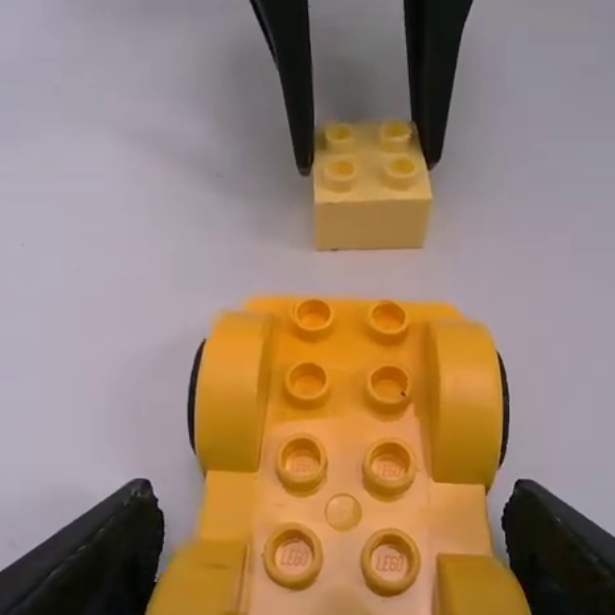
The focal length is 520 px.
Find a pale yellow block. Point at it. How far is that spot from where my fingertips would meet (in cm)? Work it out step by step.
Where the fingertips would meet: at (329, 509), depth ≈ 9.5 cm
Pale yellow block: at (373, 197), depth ≈ 13.7 cm
Ahead = object depth - fingertip depth = 13.7 - 9.5 = 4.2 cm
Right of the fingertips ≈ 1.2 cm
Down from the fingertips ≈ -6.7 cm
Distance = √(ahead² + right² + down²) = √(4.2² + 1.2² + (-6.7)²) = 8.0 cm
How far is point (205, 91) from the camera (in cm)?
20.3
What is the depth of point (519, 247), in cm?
15.4
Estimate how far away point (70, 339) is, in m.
0.137
